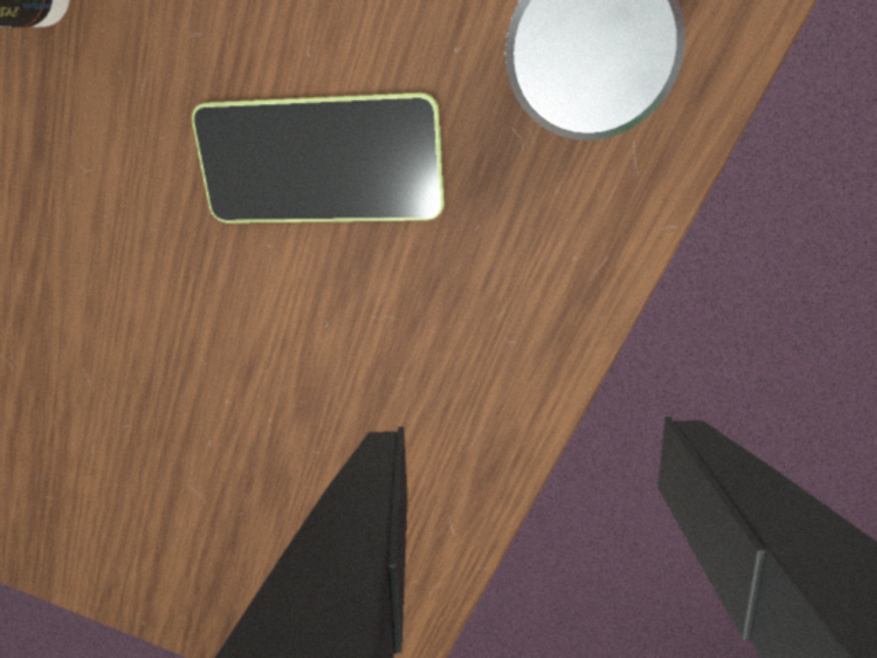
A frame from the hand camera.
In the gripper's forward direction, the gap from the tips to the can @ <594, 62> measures 7.9 in.
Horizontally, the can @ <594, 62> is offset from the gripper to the right.
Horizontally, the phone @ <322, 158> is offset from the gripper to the left.
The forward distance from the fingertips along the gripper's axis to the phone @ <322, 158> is 13.1 in.
